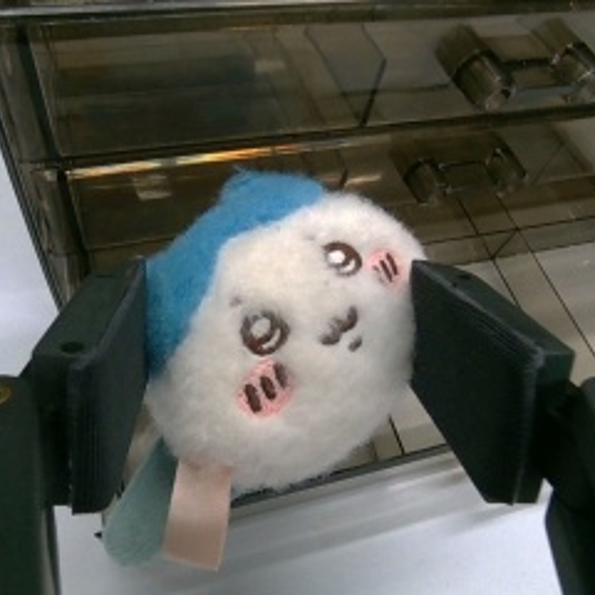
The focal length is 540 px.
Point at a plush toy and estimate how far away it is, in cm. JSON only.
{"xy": [281, 316], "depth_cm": 8.4}
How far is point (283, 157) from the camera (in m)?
0.133
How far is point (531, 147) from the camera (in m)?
0.155
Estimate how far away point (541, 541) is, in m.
0.151
